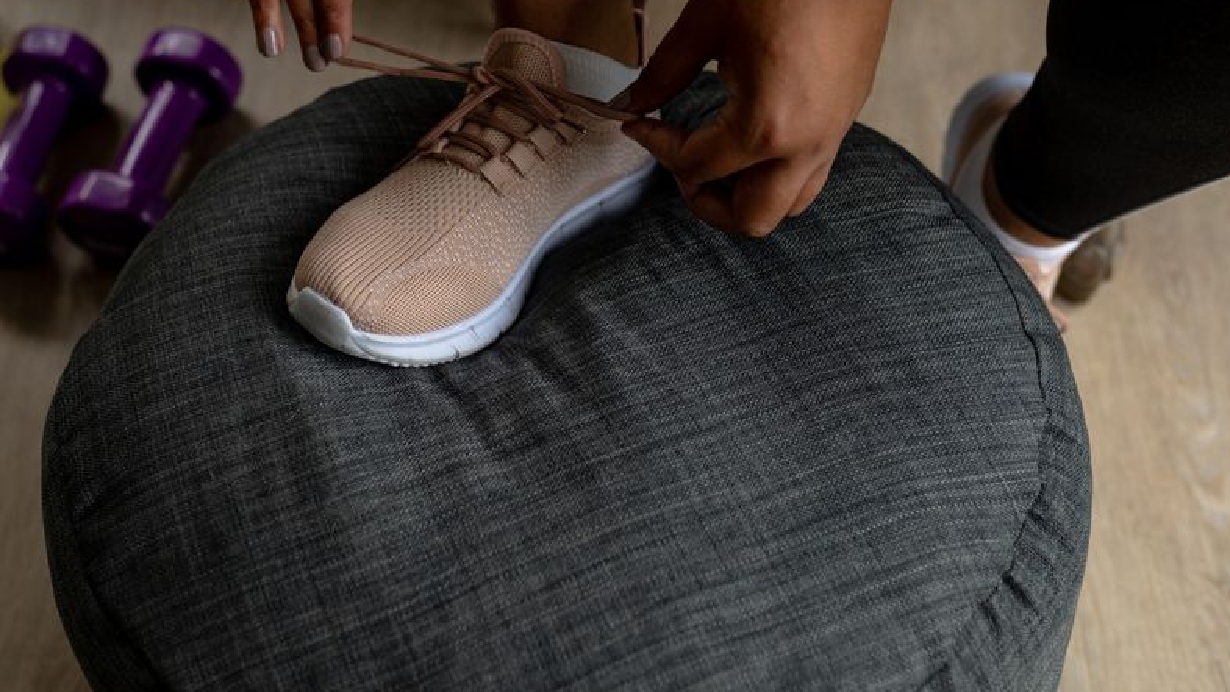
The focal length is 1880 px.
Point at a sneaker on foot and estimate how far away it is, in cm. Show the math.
Location: (469, 210)
Endpoints: (330, 346), (594, 99)
Span in the image = sqrt((594 - 330)**2 + (346 - 99)**2) = 362 px
Real span ~ 18.0 cm
Distance = focal length * real span / span in the image = 1880 * 18.0 / 362 = 93.5 cm
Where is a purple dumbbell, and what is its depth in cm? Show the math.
Location: (152, 142)
Endpoints: (88, 250), (210, 39)
Span in the image = sqrt((210 - 88)**2 + (250 - 39)**2) = 244 px
Real span ~ 15.2 cm
Distance = focal length * real span / span in the image = 1880 * 15.2 / 244 = 117.1 cm
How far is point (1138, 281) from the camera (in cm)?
118.3
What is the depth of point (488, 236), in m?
0.935
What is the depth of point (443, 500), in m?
0.850
